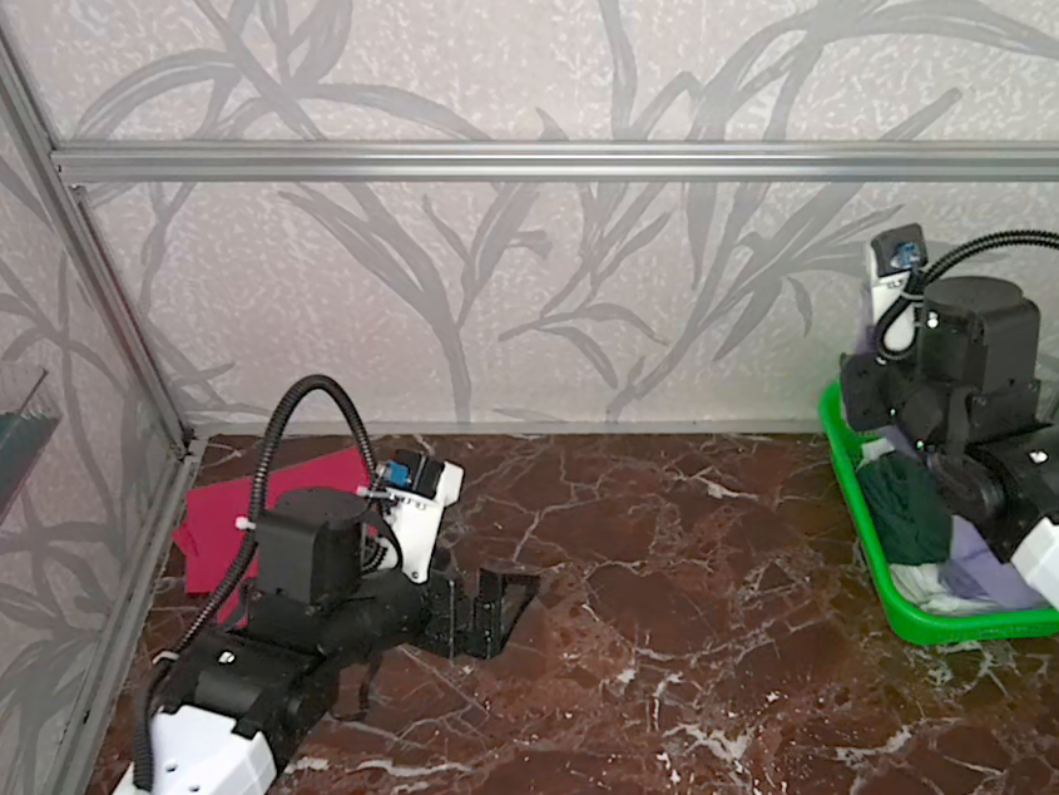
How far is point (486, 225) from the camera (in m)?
1.059
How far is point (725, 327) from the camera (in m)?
1.174
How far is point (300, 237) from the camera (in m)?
1.059
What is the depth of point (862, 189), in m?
1.031
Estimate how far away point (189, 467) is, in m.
1.241
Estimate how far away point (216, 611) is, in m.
0.584
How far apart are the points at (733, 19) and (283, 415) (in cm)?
61.5
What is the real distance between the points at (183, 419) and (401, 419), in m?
0.294
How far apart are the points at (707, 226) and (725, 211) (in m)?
0.027
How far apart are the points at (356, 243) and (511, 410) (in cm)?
30.7
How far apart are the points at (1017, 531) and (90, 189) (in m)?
0.983
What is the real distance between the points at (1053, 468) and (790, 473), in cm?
66.1
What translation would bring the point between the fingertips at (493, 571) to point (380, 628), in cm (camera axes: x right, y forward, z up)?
-6.7, -12.7, -3.2
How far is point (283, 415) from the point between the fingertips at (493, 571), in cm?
24.8
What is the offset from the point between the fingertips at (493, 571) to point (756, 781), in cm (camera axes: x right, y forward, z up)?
25.0, 15.9, -22.2
